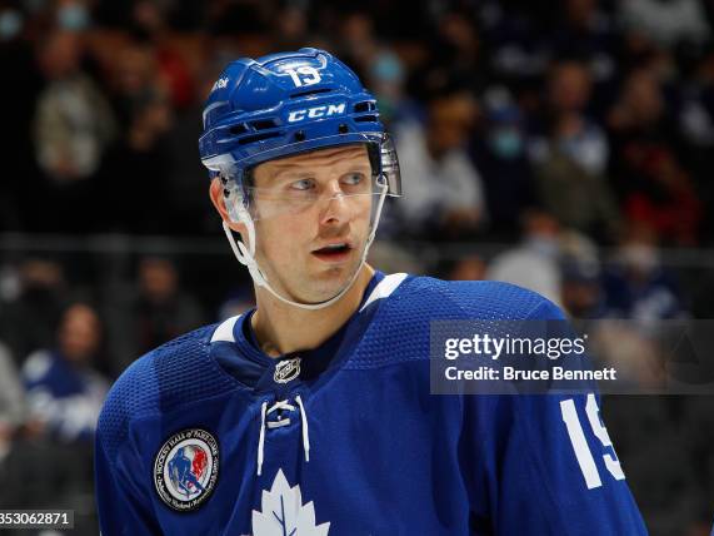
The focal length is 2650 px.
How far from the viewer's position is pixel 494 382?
3.79 meters

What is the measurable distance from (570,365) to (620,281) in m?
7.85

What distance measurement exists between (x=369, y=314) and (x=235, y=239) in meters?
0.38

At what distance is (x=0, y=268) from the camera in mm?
10948

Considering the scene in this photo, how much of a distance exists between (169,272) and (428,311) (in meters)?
7.40

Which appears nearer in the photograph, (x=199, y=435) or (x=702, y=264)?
(x=199, y=435)

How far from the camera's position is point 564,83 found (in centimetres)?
1689

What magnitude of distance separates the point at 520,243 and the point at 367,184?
8.32 meters

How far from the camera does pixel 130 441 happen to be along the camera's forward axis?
437 centimetres

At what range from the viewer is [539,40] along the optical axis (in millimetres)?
18670

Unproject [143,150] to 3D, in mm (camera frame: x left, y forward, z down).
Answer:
(1113, 13775, -609)

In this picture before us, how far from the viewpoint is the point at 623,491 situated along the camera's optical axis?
147 inches

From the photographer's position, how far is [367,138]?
4.09 metres

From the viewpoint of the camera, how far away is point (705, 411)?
6.14 m

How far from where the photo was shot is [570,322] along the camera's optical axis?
3.86 m

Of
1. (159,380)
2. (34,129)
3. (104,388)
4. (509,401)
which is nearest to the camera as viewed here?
(509,401)

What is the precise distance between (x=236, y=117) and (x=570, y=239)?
9640 millimetres

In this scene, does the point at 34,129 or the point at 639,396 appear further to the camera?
the point at 34,129

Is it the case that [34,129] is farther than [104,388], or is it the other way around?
[34,129]

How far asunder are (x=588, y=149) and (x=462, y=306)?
12.7m

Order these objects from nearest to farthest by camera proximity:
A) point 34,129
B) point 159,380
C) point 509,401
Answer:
point 509,401 < point 159,380 < point 34,129

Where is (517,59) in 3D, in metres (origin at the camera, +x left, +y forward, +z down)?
(-1.10, 18.22, -1.43)

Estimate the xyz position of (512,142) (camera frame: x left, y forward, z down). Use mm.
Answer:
(-929, 15858, -753)
